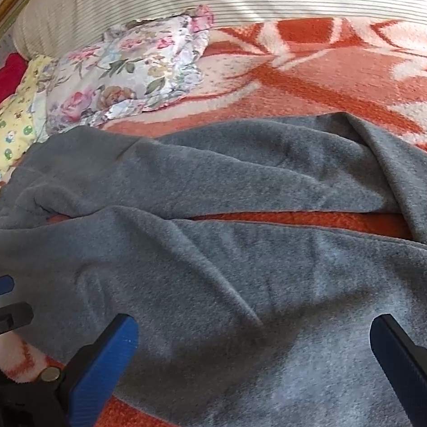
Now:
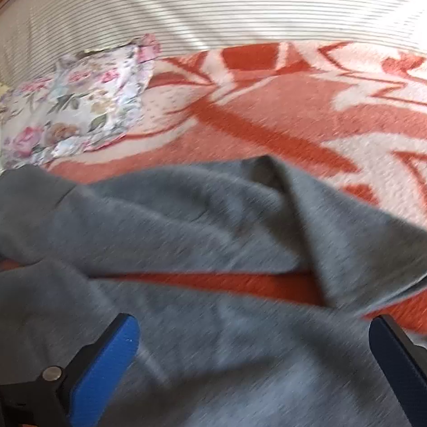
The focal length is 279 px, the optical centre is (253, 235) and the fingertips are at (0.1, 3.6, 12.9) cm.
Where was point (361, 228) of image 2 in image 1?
out of view
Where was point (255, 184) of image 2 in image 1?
[334, 135]
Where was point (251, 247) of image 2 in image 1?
[339, 187]
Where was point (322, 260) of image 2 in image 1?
[408, 199]
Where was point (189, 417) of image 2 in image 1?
[288, 351]
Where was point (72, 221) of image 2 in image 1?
[139, 169]
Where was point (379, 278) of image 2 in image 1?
out of view
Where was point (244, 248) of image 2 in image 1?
[333, 188]
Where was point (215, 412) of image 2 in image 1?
[317, 343]
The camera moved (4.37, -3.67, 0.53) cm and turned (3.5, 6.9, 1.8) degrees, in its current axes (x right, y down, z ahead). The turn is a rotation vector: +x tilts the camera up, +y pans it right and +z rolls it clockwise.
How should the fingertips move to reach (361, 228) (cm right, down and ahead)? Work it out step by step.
Match in image 1: out of view, so can't triangulate
Depth ≈ 21.3 cm
Right of the camera ≈ 8.7 cm
Down from the camera ≈ -0.6 cm
Offset = (right, down, depth) - fingertips = (8.7, -0.6, 21.3) - (0.1, 3.6, 12.9) = (8.6, -4.2, 8.4) cm
Is that point where the fingertips would close? no
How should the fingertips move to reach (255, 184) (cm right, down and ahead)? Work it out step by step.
Match in image 1: (334, 135)
Lens distortion: too large to triangulate
Depth ≈ 25.7 cm
Right of the camera = (x - centre x) × depth / focal length = (255 - 253) × 25.7 / 279 = 0.2 cm
Down from the camera = (y - centre y) × depth / focal length = (184 - 235) × 25.7 / 279 = -4.7 cm
Offset = (right, down, depth) - fingertips = (0.2, -4.7, 25.7) - (0.1, 3.6, 12.9) = (0.1, -8.3, 12.8) cm
Is that point where the fingertips would close? no
